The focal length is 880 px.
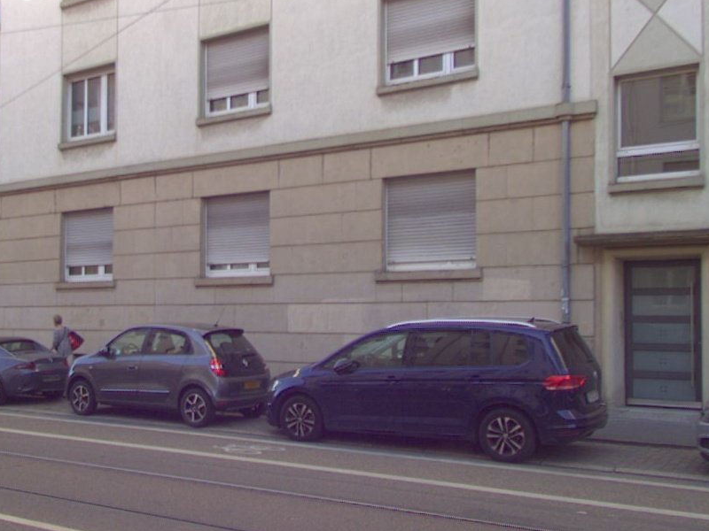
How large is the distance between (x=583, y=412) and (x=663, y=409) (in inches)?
163

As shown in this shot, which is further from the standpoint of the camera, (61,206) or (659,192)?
(61,206)

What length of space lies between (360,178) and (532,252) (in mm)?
3357

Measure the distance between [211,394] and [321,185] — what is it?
5.20m

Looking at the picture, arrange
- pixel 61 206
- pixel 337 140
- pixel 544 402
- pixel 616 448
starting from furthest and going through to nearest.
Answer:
pixel 61 206, pixel 337 140, pixel 616 448, pixel 544 402

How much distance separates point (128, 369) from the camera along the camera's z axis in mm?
13714

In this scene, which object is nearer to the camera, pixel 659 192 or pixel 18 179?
pixel 659 192

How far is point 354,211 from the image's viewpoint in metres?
16.3

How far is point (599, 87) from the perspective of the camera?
14.5 metres

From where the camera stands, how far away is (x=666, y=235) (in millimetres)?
13550

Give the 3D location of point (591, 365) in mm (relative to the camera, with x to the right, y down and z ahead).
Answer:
(2702, 1152, 10939)

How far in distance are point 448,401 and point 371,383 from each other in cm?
102

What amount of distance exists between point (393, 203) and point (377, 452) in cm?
594

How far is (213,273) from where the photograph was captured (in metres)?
18.0

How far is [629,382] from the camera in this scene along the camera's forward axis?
1444 cm

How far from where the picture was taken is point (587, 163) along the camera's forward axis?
47.5 ft

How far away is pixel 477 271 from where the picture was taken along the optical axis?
595 inches

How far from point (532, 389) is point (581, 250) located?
4.35 m

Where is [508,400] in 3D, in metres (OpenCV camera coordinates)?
(1.72, 1.52, 10.62)

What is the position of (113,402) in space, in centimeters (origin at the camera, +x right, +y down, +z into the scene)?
(-391, 217, 1396)

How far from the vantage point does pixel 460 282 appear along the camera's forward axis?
15.3m

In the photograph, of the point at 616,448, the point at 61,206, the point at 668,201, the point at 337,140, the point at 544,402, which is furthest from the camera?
the point at 61,206

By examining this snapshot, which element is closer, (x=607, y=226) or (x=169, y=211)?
(x=607, y=226)
